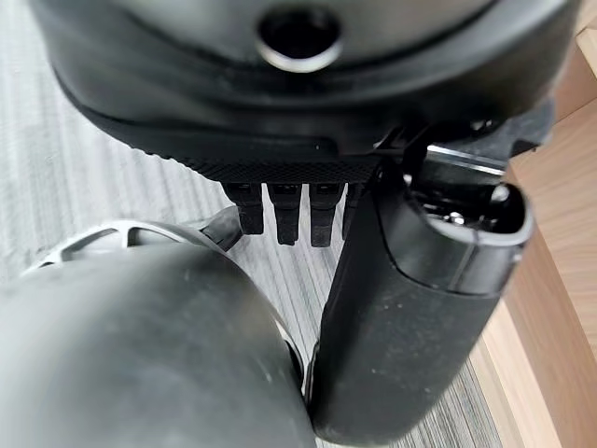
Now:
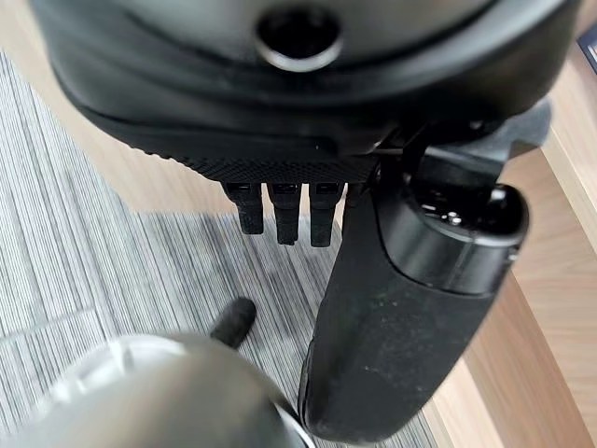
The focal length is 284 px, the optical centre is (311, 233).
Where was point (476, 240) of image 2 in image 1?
on the gripper
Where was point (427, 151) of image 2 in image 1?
on the gripper
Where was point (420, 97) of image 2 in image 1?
on the gripper
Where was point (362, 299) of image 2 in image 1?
on the gripper
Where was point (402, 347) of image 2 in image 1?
on the gripper
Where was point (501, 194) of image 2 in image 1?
on the gripper
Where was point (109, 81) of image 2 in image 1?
on the gripper
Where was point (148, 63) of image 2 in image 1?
on the gripper
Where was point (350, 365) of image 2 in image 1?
on the gripper
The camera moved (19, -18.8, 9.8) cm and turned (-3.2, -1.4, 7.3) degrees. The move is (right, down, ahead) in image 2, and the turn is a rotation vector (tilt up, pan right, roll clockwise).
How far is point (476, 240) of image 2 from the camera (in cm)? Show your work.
Same point in image 1: it moves with the camera, so can't triangulate
Depth by eye ≈ 5.0 cm
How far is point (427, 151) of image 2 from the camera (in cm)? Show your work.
Same point in image 1: it moves with the camera, so can't triangulate
Depth by eye ≈ 5.2 cm
